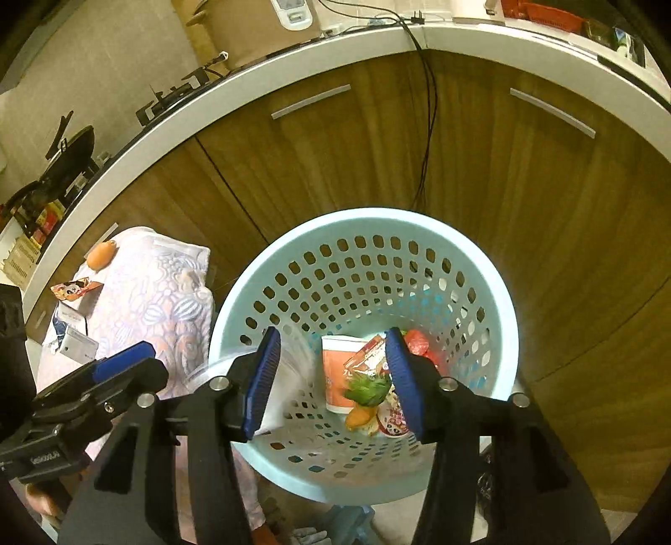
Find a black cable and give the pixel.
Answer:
(430,127)

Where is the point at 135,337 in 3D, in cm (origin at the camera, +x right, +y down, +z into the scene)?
(-20.1, 6.5, 19.7)

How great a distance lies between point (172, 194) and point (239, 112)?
0.632ft

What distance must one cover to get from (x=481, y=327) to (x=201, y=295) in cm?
27.4

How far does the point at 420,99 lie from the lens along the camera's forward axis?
0.403m

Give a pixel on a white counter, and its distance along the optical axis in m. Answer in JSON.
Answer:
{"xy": [168, 122], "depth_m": 0.287}

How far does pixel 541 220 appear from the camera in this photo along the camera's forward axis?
1.031 feet

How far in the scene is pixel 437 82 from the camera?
364 mm

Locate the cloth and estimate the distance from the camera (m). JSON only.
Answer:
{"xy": [139, 285], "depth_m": 0.241}

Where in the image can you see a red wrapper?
[76,290]

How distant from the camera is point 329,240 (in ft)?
0.935

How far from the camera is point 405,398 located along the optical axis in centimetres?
8.2

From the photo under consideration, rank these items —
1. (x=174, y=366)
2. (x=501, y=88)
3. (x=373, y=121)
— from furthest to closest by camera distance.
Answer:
1. (x=373, y=121)
2. (x=501, y=88)
3. (x=174, y=366)

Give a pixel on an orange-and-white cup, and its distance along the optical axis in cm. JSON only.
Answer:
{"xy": [340, 373], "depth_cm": 35.7}

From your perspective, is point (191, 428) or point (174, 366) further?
point (174, 366)

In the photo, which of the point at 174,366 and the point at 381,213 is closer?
the point at 174,366

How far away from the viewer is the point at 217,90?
286mm

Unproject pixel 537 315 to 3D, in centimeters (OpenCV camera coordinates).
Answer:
(42.8, 9.0, 41.7)

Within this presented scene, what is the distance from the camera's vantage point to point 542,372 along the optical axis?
0.439 meters

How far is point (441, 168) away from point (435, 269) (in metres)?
0.386

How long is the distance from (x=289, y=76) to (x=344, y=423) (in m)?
0.537

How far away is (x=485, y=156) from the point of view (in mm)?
381

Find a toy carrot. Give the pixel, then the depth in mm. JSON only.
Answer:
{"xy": [363, 413], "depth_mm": 323}
